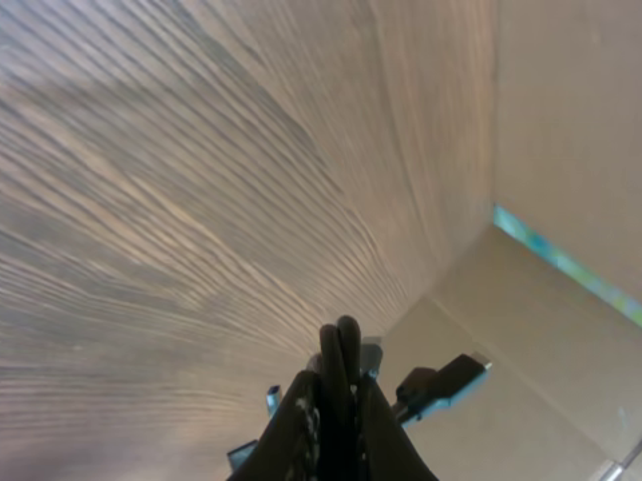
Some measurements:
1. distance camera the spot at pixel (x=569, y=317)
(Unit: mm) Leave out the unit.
794
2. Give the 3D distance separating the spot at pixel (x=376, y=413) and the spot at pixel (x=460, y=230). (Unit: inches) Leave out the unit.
31.1
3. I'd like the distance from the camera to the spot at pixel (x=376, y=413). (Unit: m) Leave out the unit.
0.072
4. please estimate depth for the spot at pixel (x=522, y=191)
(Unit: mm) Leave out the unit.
733
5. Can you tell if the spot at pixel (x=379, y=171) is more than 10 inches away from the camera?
yes
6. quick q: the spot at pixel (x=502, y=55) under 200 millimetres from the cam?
no
